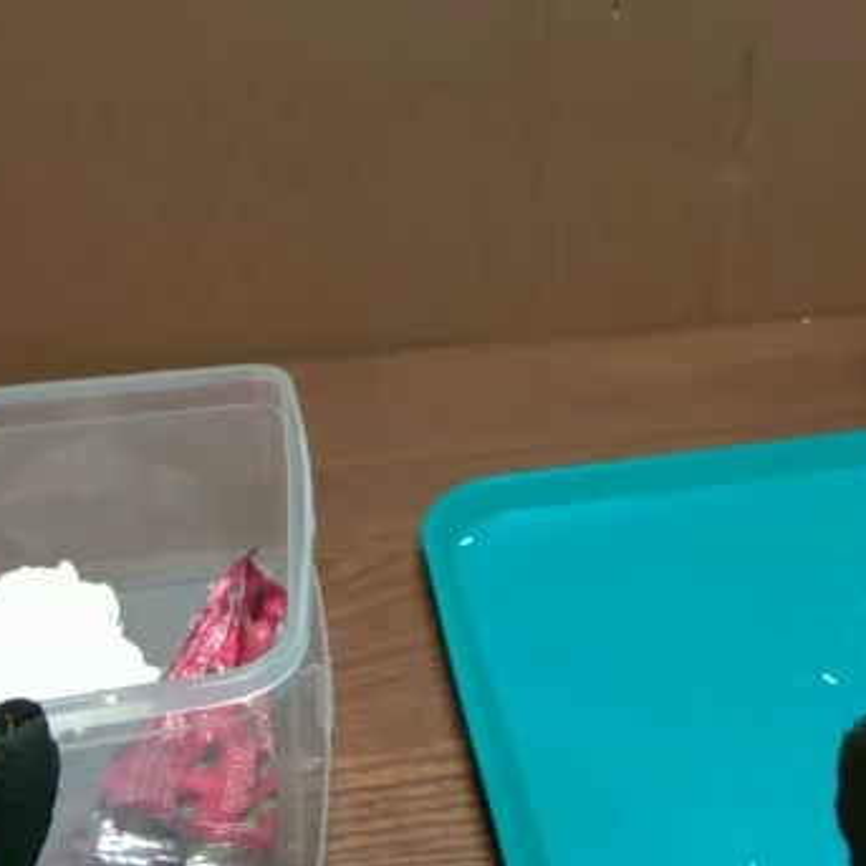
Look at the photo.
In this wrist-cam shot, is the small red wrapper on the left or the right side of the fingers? left
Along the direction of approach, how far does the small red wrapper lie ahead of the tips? 8 centimetres
